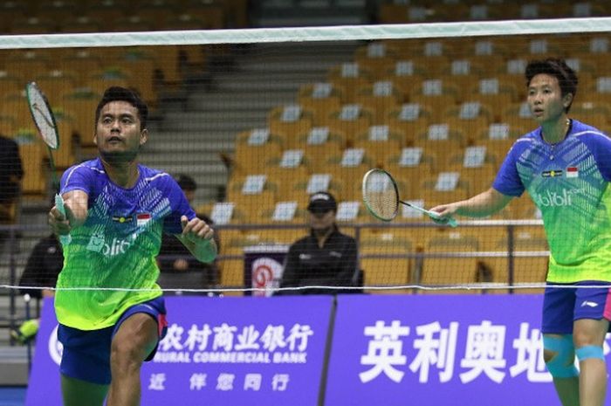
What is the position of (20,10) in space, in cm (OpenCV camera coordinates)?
(-402, -272, 1922)

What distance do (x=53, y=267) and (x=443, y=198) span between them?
10.9 feet

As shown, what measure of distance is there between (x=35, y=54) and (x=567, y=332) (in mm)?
8917

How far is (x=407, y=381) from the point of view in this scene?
9.56 metres

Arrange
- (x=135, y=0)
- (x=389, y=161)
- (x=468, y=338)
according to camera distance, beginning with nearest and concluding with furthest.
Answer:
(x=468, y=338) < (x=389, y=161) < (x=135, y=0)

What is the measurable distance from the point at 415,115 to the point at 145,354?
7.17 meters

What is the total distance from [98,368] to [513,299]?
12.3 feet

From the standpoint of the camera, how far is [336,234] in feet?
34.2

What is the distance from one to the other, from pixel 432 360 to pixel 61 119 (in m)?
5.09

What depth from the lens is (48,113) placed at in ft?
24.6

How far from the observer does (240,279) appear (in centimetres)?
1190

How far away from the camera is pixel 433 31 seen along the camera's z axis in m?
7.95

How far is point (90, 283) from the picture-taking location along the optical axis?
22.5ft

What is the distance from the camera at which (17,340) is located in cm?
1166

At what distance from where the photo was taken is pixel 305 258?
34.1ft

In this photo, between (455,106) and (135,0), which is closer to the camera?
(455,106)

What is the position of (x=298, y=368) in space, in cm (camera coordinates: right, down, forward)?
(-5, 118, 973)

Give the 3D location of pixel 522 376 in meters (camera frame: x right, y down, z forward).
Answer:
(1.49, 1.20, 9.38)

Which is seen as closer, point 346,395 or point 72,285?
point 72,285

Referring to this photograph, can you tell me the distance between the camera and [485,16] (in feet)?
55.8

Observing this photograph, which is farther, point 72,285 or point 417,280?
point 417,280

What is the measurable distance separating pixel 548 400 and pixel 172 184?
11.6ft

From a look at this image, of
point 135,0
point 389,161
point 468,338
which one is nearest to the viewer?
point 468,338
